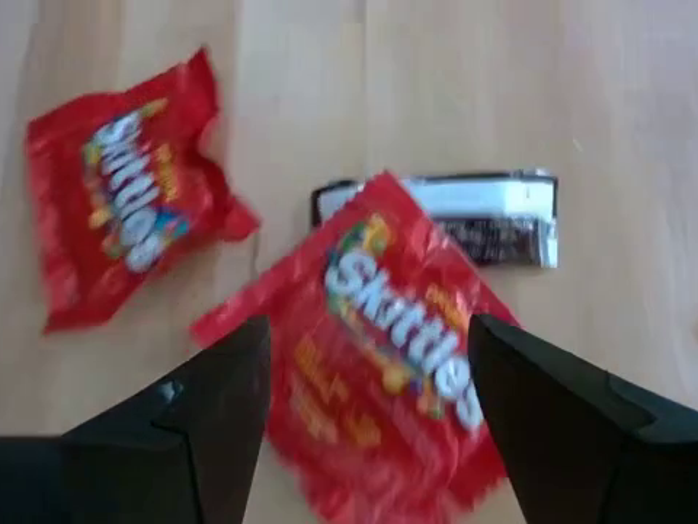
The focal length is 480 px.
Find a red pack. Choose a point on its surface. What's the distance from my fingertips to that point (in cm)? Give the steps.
Where the fingertips would meet: at (383, 339), depth: about 10.9 cm
Red pack: at (383, 350), depth: about 12.7 cm
Forward = object depth - fingertip depth = 12.7 - 10.9 = 1.8 cm
Right of the fingertips: about 0.2 cm
Down from the fingertips: about 0.6 cm
Distance = sqrt(forward^2 + right^2 + down^2) = sqrt(1.8^2 + 0.2^2 + 0.6^2) = 1.9 cm
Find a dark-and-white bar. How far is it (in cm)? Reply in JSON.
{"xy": [486, 219], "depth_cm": 13.6}
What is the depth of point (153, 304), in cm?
13.9
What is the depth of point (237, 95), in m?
0.161
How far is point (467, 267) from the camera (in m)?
0.133
